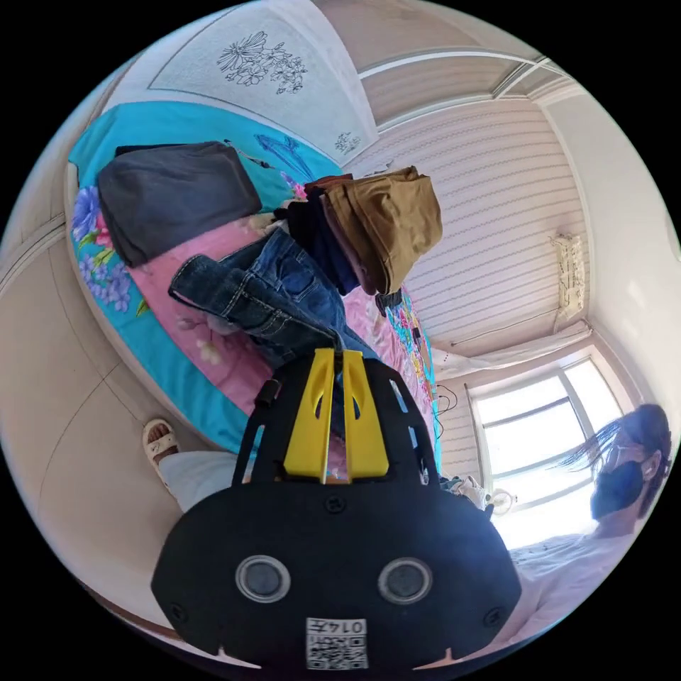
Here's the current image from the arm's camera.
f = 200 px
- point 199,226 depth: 0.233 m
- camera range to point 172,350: 0.211 m
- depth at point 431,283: 1.840 m
